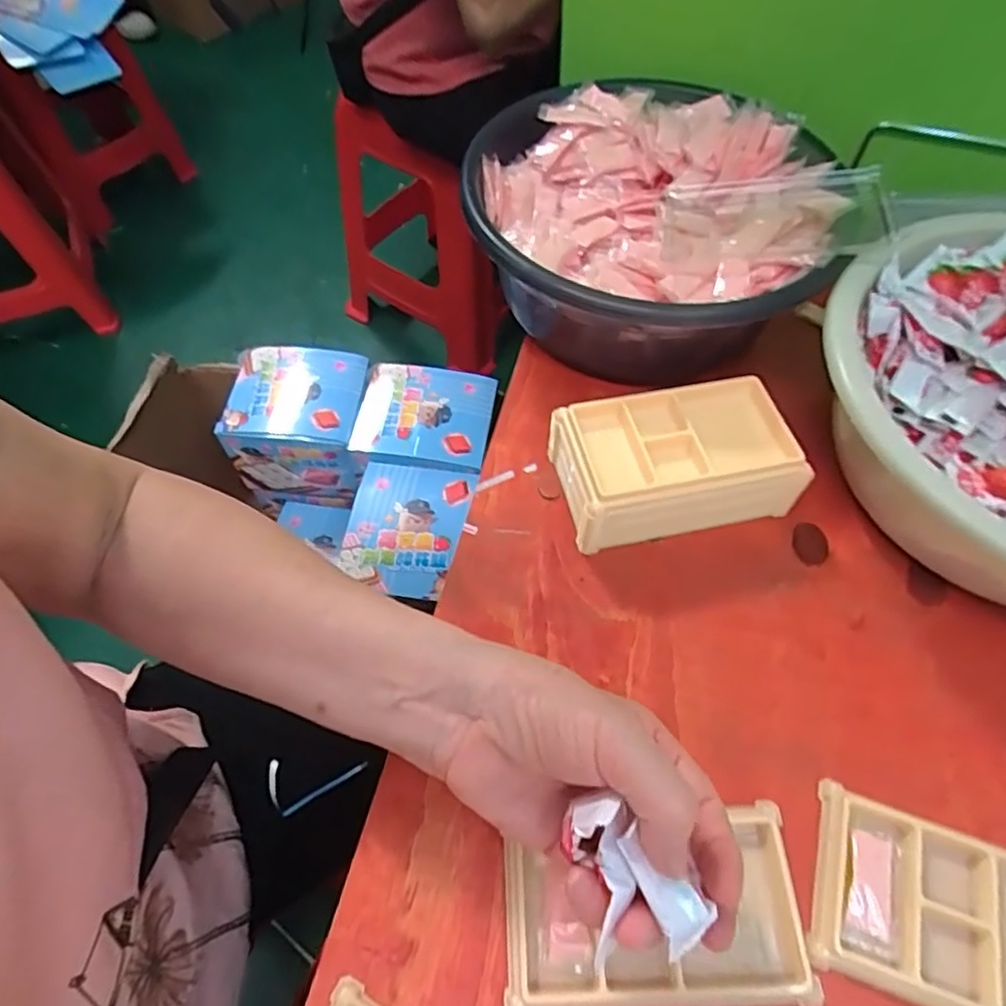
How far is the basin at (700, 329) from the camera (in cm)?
45.5
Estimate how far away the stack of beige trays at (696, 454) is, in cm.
39.5
